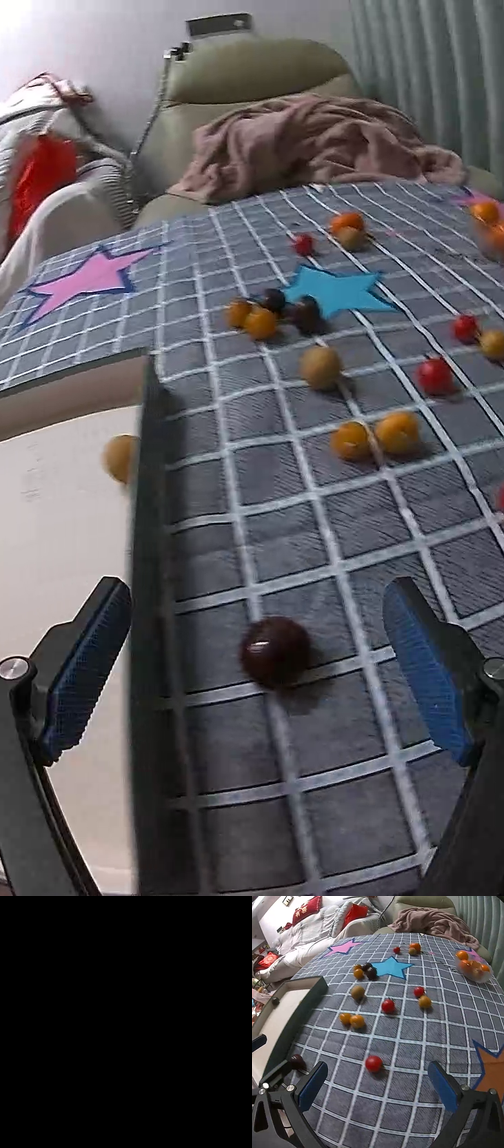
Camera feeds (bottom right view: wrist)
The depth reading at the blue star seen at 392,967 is 0.284 m.
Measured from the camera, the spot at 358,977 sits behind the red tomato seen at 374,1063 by 0.130 m.
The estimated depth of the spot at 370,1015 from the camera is 0.203 m.
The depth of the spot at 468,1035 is 0.155 m.
